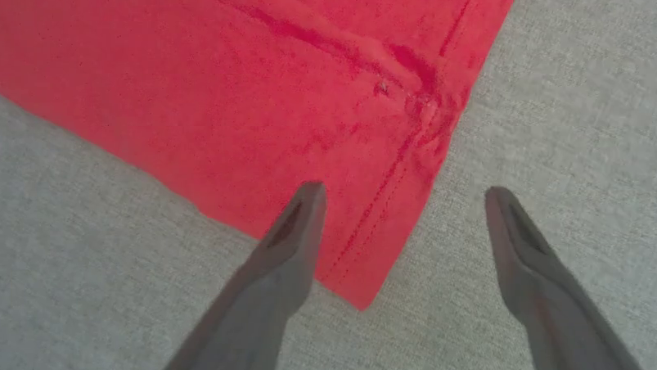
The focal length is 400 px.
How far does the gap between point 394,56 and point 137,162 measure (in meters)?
0.109

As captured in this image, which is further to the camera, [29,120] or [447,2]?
[29,120]

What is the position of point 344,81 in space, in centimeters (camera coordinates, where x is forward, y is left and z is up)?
(15.7, -0.6, 4.1)

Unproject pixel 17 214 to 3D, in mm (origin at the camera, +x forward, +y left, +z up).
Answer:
(178, 123, -11)

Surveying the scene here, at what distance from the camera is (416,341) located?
5.90 inches

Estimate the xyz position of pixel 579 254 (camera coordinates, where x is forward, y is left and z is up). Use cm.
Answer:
(14.3, -9.5, -2.7)

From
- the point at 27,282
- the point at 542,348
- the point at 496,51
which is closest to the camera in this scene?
the point at 542,348

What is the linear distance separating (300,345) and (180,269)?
0.177ft

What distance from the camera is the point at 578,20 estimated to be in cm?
15.2

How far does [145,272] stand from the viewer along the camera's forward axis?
0.168 m

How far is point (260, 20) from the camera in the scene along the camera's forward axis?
0.540 ft

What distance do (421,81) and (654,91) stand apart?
9.8 centimetres

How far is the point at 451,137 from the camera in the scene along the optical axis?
15.1 cm

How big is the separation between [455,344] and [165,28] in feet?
0.549

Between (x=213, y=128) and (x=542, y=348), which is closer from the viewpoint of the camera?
(x=542, y=348)

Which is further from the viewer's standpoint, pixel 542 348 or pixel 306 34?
pixel 306 34

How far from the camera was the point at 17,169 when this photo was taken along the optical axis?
7.04 inches

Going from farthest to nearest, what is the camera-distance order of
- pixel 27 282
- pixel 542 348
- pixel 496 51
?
pixel 27 282 → pixel 496 51 → pixel 542 348

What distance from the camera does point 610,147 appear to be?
14.5cm

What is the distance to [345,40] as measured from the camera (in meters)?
0.158

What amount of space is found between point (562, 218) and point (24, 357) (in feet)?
0.717

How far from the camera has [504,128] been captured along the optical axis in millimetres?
151

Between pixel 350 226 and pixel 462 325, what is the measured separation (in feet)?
0.182
